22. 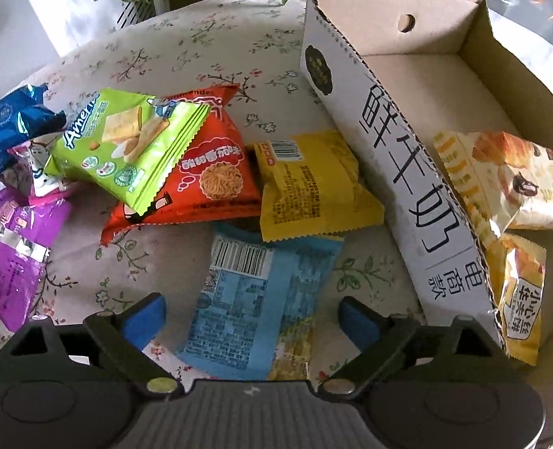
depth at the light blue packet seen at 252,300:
14.0cm
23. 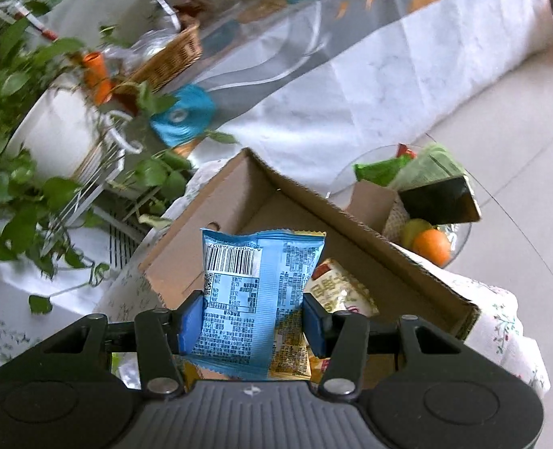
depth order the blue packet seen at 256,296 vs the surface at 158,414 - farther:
The blue packet seen at 256,296
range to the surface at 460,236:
41.7cm
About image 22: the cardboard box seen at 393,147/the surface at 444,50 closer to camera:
The cardboard box seen at 393,147
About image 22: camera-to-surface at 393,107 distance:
12.7cm
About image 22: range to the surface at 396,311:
15.7cm
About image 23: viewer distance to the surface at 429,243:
40.3cm
